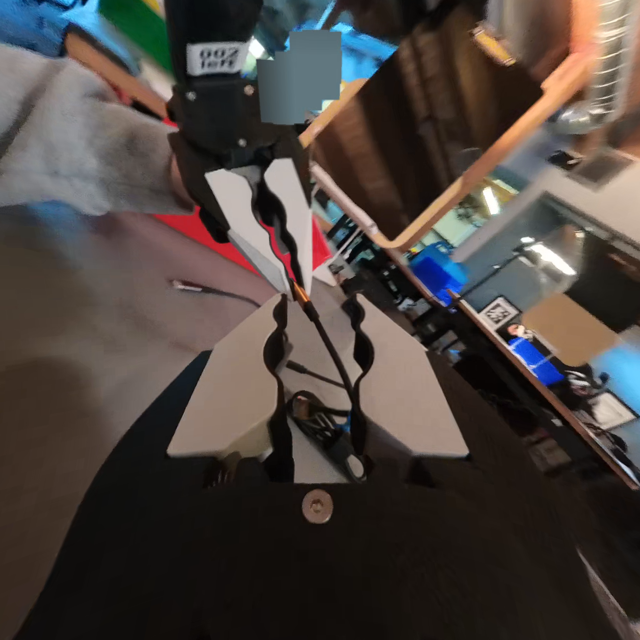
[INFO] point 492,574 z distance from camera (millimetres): 42
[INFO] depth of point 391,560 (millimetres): 44
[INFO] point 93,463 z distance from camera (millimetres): 157
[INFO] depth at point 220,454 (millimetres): 63
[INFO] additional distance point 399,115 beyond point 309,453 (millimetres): 322
